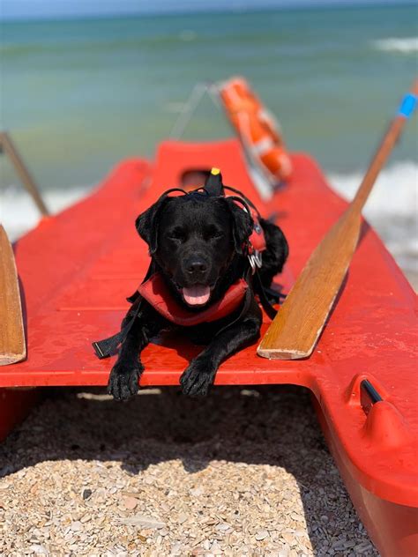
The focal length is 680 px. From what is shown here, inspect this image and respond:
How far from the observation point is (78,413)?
352cm

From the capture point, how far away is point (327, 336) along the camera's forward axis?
9.95ft

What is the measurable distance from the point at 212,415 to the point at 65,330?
89 cm

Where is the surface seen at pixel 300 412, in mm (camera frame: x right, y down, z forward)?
(469, 687, 3488)

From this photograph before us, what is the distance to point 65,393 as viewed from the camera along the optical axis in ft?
12.1

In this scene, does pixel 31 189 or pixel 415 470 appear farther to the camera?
pixel 31 189

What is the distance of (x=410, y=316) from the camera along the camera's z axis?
321cm

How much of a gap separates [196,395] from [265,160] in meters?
4.59

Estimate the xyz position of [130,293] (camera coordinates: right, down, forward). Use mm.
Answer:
(-429, 80, 3732)

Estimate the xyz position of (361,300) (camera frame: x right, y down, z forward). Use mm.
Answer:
(770, 109, 3436)

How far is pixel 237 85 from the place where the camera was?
7500 mm

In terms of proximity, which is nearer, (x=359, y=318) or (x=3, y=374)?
(x=3, y=374)

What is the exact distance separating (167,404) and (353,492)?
1.35 metres

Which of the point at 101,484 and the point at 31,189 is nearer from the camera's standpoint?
the point at 101,484

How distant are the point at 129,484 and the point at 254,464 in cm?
56

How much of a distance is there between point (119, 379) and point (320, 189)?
3859mm

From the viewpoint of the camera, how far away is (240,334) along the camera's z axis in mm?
2820

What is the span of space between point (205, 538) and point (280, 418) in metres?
0.98

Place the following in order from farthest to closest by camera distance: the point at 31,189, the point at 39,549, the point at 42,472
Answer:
the point at 31,189 → the point at 42,472 → the point at 39,549

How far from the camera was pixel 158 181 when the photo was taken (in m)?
5.50

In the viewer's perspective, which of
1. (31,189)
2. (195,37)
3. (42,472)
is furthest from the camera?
(195,37)

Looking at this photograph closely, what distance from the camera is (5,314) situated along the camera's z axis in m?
3.12

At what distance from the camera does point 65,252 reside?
15.0 ft
